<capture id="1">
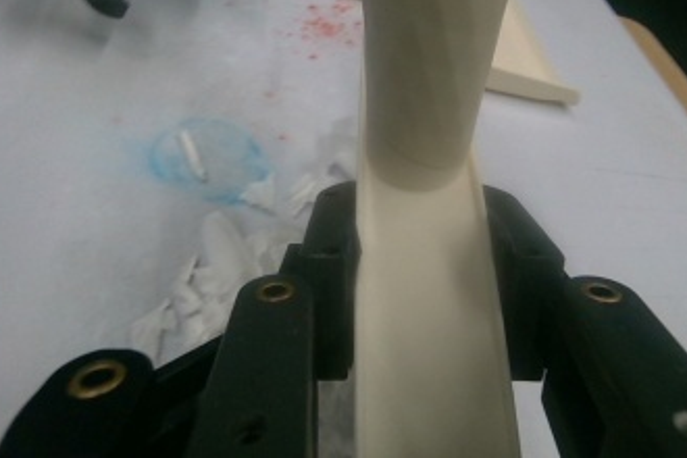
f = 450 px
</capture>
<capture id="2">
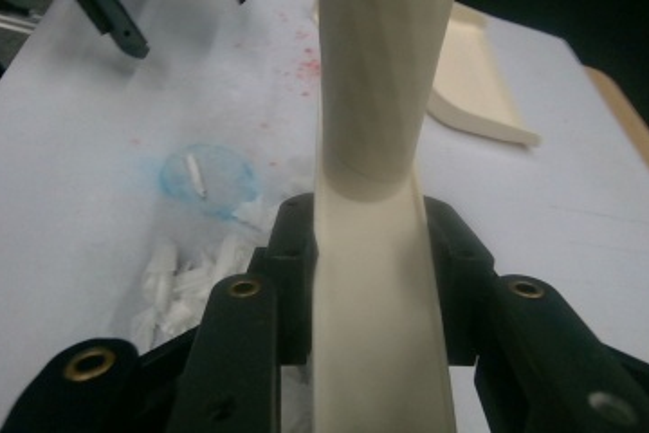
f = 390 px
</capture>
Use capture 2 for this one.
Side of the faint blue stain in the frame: left.
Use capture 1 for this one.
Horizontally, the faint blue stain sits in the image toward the left.
